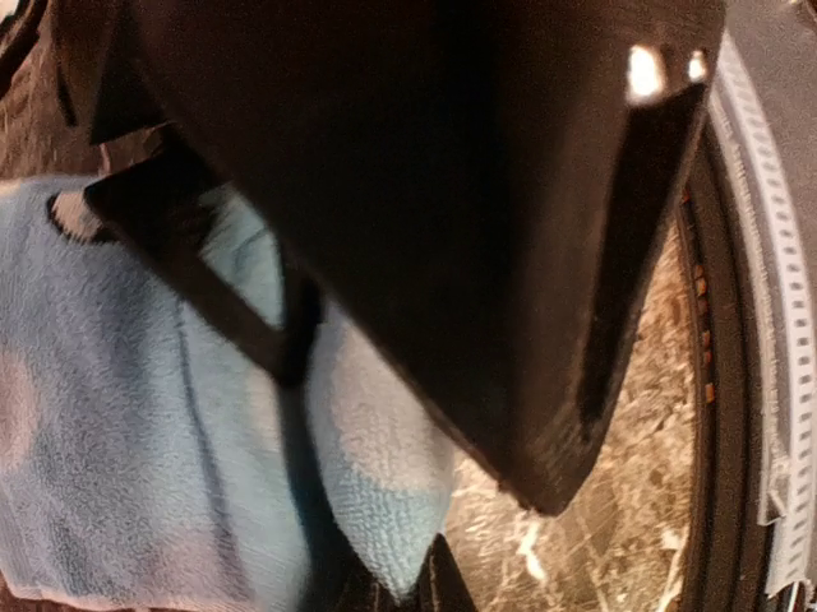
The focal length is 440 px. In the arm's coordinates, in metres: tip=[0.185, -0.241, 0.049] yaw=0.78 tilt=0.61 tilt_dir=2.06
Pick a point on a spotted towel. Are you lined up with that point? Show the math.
Spotted towel: at (383, 504)
Spot straight below the gripper: (388, 507)
Gap right in the image ≈ -0.008 m
Gap up in the image ≈ 0.013 m
Image right, in the arm's axes = (cos(yaw), sin(yaw)) = (cos(0.78), sin(0.78)) = (0.711, 0.703)
Image up, in the arm's axes = (-sin(yaw), cos(yaw)) = (-0.703, 0.711)
Move = gap right × image right + gap up × image up = -0.008 × (0.711, 0.703) + 0.013 × (-0.703, 0.711) = (-0.015, 0.004) m
Goal = tip + move = (0.185, -0.241) + (-0.015, 0.004) = (0.170, -0.237) m
Distance to move = √((-0.015)² + 0.004²) = 0.016 m
Lined up (within 0.02 m)? 0.016 < 0.02, so yes
